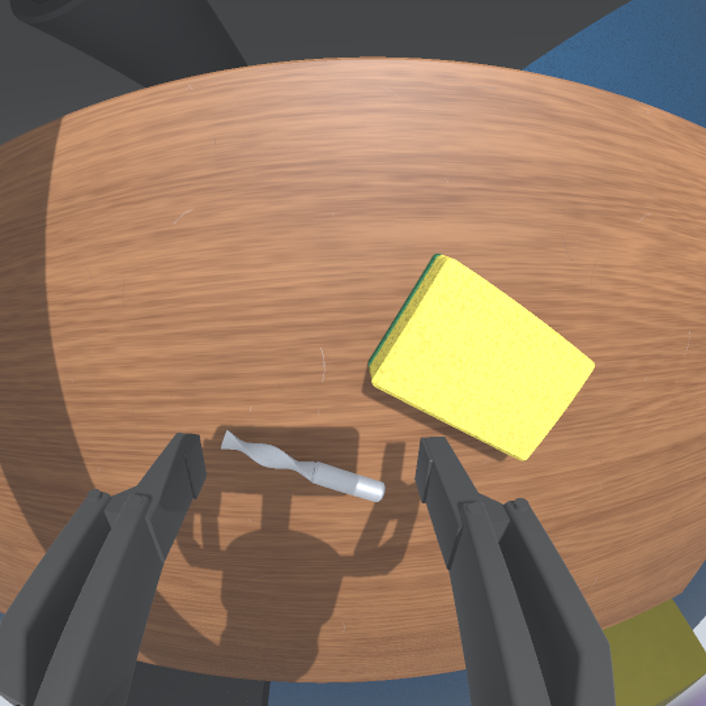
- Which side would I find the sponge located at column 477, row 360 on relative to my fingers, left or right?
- The answer is right.
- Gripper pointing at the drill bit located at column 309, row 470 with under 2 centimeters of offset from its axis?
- No
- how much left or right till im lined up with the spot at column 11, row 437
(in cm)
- Roughly 22.2 centimeters to the left.
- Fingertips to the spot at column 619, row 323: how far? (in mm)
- 182 millimeters, roughly.
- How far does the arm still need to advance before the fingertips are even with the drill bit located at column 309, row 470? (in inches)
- 1.7 inches more.
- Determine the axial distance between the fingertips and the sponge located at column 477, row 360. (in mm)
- Close to 24 millimeters.
